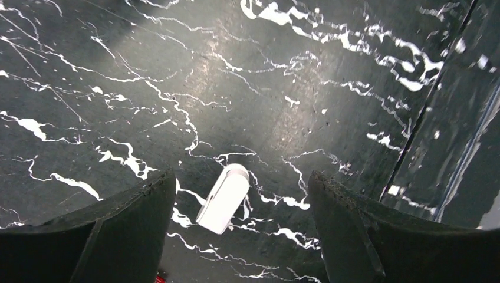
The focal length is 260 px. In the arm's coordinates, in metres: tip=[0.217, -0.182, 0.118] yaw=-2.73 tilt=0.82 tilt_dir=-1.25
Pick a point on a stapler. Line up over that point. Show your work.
Stapler: at (230, 190)
Going straight down, the gripper lands at: (232, 155)
Offset right in the image ≈ -0.004 m
Offset up in the image ≈ -0.026 m
Image right, in the arm's axes = (cos(yaw), sin(yaw)) = (cos(-2.73), sin(-2.73)) = (-0.916, -0.400)
Image up, in the arm's axes = (-sin(yaw), cos(yaw)) = (0.400, -0.916)
Move = offset right × image right + offset up × image up = -0.004 × (-0.916, -0.400) + (-0.026) × (0.400, -0.916) = (-0.007, 0.025) m
New position = tip + move = (0.217, -0.182) + (-0.007, 0.025) = (0.210, -0.157) m
Distance to move = √((-0.007)² + 0.025²) = 0.026 m
Lined up to begin with (within 0.02 m)? 0.026 ≥ 0.02, so no
